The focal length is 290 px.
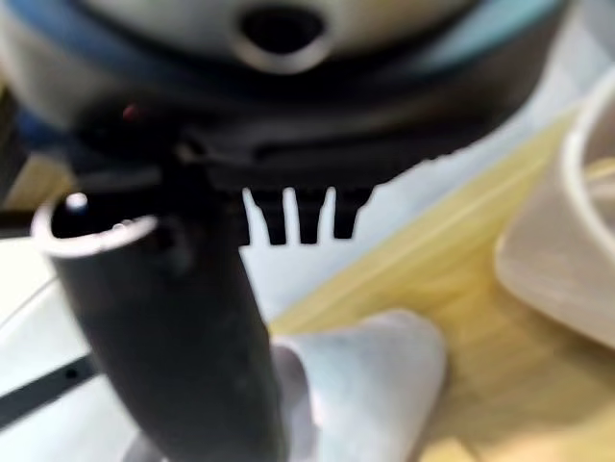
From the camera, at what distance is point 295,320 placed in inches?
12.55

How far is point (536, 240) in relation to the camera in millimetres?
131

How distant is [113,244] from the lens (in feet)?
0.170

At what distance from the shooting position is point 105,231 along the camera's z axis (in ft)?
0.201

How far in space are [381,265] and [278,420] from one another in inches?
8.28

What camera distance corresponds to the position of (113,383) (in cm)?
6.5

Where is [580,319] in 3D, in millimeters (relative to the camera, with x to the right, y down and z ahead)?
(114, 33, 119)

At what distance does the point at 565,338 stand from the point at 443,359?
57 mm

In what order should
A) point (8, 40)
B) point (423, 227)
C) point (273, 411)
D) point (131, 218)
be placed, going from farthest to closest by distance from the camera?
point (423, 227) > point (273, 411) > point (131, 218) > point (8, 40)

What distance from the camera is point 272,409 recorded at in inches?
3.29

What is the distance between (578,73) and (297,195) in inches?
11.49

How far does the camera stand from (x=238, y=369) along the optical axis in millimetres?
71

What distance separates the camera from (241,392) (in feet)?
0.241

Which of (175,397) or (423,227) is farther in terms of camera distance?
(423,227)

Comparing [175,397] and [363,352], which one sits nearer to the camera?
[175,397]

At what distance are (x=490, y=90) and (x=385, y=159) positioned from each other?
20 millimetres

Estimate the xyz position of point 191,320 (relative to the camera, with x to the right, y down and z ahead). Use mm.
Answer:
(-25, 17, 62)

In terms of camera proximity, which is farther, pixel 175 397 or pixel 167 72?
pixel 175 397

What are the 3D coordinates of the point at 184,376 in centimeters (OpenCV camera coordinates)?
(-2.7, 3.1, 6.5)

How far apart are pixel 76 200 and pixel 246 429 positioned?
0.230ft

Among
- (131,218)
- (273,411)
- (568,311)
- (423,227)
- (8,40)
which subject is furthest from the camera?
(423,227)

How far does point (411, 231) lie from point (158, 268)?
0.246m

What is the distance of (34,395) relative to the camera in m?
0.225
